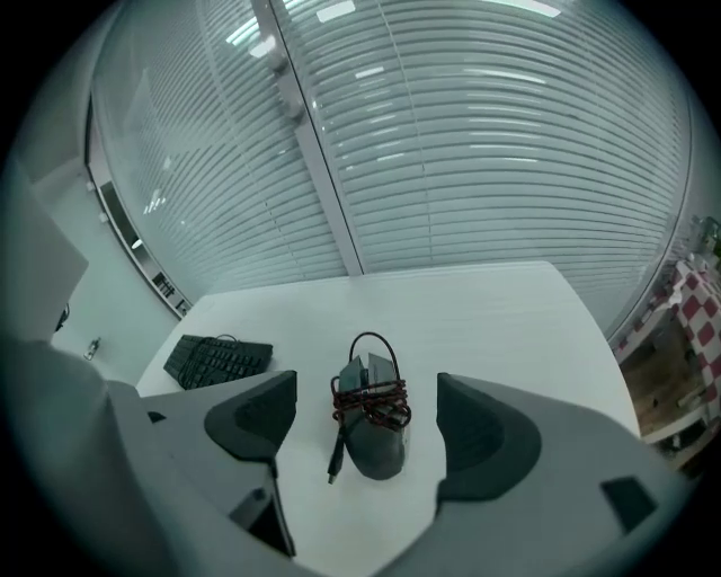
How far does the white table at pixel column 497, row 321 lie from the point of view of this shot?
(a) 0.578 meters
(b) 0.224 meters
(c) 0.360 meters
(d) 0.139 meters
b
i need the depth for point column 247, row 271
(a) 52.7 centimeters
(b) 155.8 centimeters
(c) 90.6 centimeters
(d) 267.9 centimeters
a
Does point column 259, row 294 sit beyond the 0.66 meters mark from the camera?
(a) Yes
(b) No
b
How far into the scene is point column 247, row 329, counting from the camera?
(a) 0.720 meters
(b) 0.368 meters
b
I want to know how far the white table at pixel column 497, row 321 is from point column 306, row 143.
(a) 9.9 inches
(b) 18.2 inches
b
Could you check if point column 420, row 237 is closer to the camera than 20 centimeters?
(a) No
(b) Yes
a
